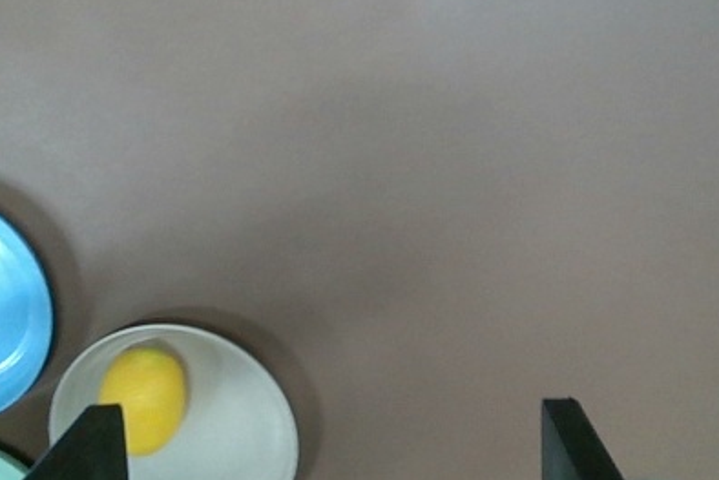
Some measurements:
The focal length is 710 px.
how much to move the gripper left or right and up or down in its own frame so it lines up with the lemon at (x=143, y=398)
15.9cm left, then 15.6cm down
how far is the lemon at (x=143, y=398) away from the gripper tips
roughly 39.8cm
